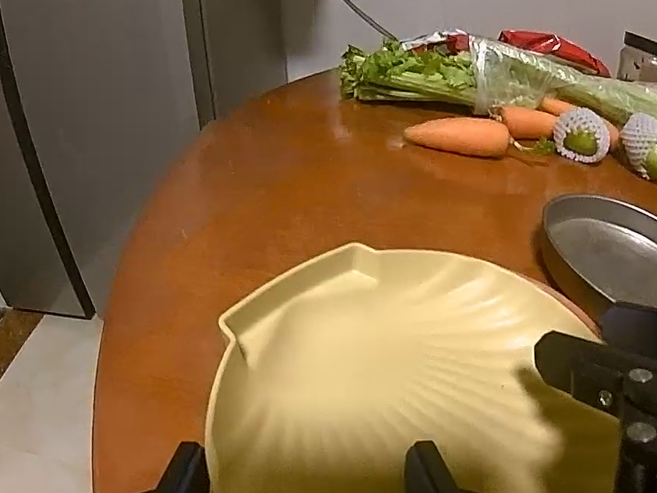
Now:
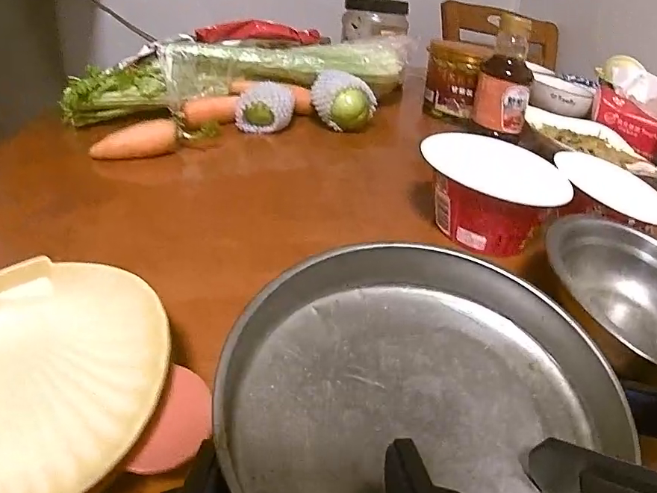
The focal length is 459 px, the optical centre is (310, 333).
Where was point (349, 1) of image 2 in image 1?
[630, 37]
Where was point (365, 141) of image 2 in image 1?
out of view
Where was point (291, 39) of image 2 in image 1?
[589, 65]
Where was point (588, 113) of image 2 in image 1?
out of view
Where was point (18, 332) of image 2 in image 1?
[446, 351]
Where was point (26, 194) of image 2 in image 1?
[332, 162]
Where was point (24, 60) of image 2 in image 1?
[248, 23]
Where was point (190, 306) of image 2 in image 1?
hidden
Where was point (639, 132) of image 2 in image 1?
out of view
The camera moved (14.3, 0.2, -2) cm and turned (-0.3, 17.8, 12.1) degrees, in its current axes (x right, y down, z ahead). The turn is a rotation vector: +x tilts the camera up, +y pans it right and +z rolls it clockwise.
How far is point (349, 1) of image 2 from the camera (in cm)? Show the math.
In image 1: (630, 37)
Lens distortion: too large to triangulate
Estimated depth ≈ 52.4 cm
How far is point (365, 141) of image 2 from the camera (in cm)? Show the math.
In image 1: out of view, so can't triangulate
Estimated depth ≈ 42.9 cm
